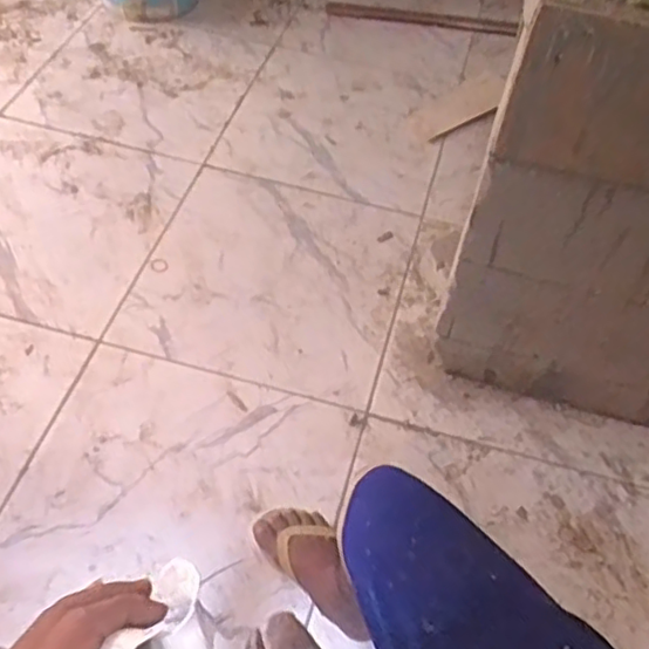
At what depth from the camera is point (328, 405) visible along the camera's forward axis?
1.280 metres

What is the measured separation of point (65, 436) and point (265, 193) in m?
0.646

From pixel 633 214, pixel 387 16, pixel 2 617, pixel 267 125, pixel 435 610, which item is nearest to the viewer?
pixel 435 610

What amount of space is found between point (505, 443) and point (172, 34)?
1322 mm

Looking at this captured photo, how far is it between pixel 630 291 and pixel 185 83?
46.26 inches

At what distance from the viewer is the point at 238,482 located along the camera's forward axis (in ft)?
3.895

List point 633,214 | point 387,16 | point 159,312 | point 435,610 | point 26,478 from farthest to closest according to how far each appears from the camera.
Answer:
point 387,16 > point 159,312 > point 26,478 > point 633,214 > point 435,610

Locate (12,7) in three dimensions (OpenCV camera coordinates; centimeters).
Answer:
(-81.7, -83.1, 189.3)

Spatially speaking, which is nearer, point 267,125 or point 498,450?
point 498,450

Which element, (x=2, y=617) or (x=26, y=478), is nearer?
(x=2, y=617)

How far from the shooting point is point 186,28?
1.858m

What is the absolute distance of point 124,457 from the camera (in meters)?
1.207

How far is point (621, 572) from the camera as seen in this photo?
113.7 cm

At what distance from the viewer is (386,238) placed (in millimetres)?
1490

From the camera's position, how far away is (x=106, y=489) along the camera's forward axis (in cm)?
117.7

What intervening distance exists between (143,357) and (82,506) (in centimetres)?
28.3

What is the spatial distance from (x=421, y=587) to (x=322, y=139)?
4.085ft

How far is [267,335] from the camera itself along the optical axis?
1353 mm

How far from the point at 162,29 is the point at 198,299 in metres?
0.879

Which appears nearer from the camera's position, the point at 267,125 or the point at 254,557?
the point at 254,557

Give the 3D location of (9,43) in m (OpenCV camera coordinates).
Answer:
(-0.788, -0.704, 1.816)

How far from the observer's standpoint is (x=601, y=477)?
123.2 cm

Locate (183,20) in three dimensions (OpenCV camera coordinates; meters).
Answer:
(-0.373, -0.804, 1.892)
